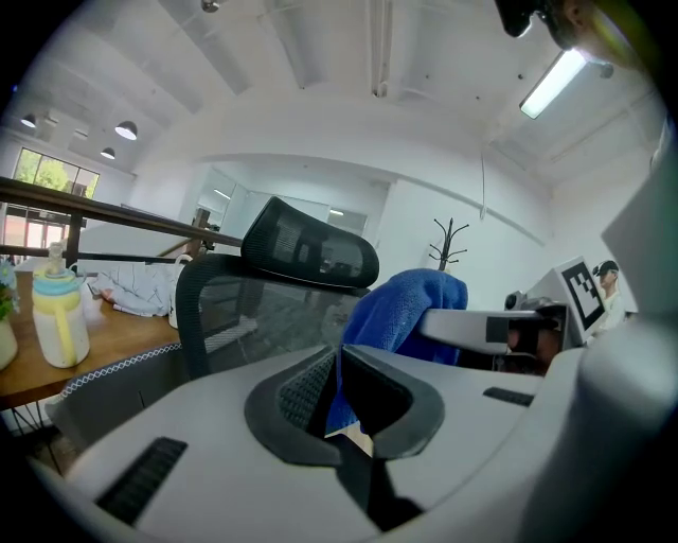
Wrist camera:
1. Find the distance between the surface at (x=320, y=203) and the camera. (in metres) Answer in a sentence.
The surface at (x=320, y=203) is at a depth of 3.631 m.
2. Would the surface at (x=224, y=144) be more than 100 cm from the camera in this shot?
yes
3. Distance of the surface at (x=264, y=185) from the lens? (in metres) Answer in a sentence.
Looking through the camera, the surface at (x=264, y=185) is about 3.591 m away.
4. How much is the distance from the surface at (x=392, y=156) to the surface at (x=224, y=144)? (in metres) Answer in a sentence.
The distance from the surface at (x=392, y=156) to the surface at (x=224, y=144) is 2.515 m.
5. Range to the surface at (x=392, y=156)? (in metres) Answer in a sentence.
The surface at (x=392, y=156) lies at roughly 1.507 m from the camera.
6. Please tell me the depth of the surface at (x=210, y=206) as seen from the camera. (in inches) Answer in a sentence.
The surface at (x=210, y=206) appears at a camera distance of 117.1 in.
